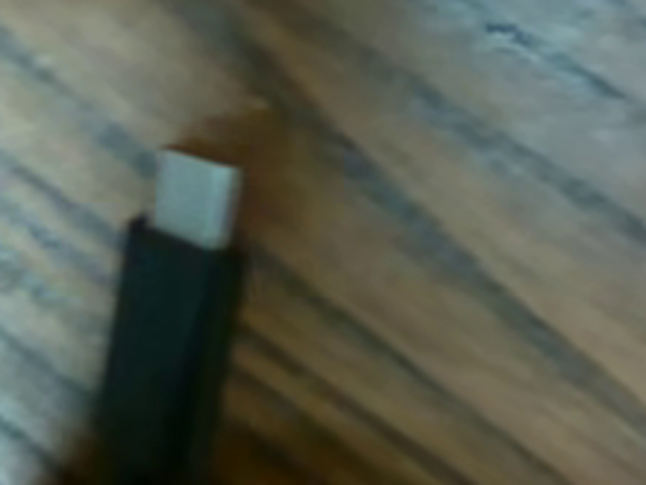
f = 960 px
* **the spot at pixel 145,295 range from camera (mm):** 87
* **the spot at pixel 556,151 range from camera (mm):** 89
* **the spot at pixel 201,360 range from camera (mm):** 88
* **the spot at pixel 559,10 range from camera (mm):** 87
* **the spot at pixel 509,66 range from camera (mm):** 88
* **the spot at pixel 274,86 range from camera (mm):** 86
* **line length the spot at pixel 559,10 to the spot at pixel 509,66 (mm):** 6
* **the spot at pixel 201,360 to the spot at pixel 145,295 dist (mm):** 8
